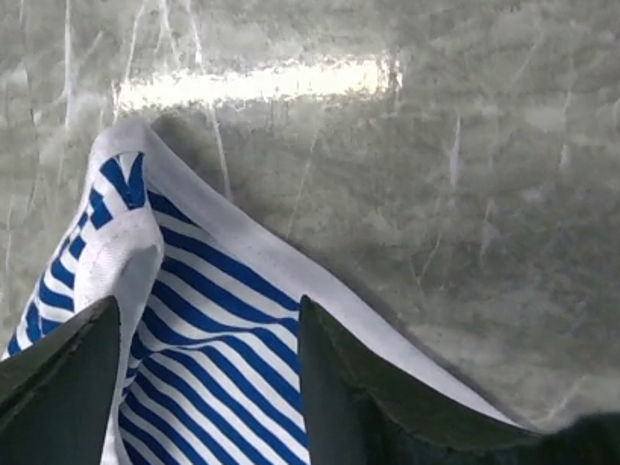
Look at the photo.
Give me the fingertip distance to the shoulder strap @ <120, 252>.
3.3 cm.
